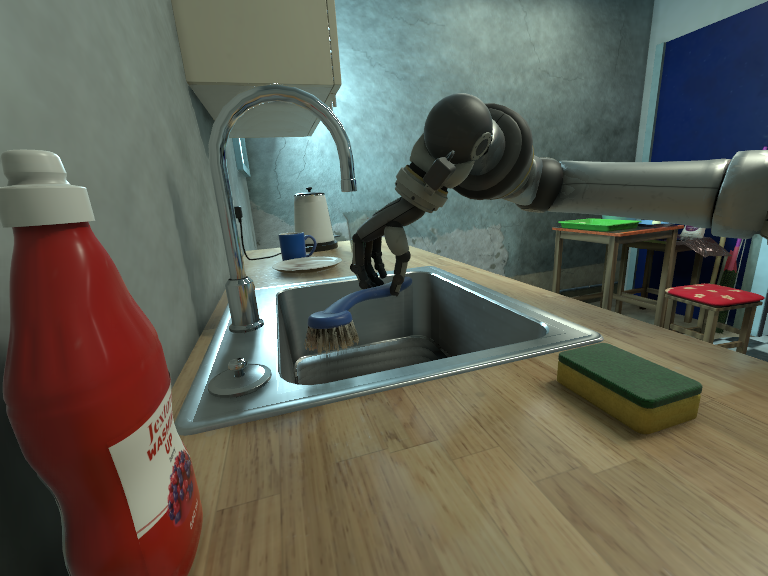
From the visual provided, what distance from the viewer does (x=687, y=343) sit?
1.384ft

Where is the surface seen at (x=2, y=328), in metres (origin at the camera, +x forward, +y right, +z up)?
(0.177, -0.195, -0.021)

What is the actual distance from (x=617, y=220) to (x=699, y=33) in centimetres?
145.8

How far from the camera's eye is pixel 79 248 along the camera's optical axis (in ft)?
0.496

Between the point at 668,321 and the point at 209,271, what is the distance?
8.396ft

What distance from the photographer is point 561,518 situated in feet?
0.697

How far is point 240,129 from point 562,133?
2.542 m

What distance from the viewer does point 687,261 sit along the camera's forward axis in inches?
107.97

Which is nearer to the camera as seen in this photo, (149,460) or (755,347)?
(149,460)

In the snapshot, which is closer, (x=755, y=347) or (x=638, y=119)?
(x=755, y=347)

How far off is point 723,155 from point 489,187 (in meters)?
3.114

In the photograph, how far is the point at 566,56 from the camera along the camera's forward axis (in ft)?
8.554

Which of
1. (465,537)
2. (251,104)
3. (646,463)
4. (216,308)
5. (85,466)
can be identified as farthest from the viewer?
(216,308)

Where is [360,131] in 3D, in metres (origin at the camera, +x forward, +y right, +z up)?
(2.295, -0.155, 1.036)

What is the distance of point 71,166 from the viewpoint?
10.23 inches

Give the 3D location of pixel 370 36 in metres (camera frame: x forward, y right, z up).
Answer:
(2.181, -0.085, 1.582)

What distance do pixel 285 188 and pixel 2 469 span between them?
2245 mm

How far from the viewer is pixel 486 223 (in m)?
2.735

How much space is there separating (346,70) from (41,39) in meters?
2.279

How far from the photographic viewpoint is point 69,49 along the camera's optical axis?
28.1cm

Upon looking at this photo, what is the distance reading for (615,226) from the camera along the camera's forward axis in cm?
225.4

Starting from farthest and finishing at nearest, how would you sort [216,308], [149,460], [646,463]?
[216,308] > [646,463] > [149,460]

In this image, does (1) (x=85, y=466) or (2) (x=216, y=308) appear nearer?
(1) (x=85, y=466)
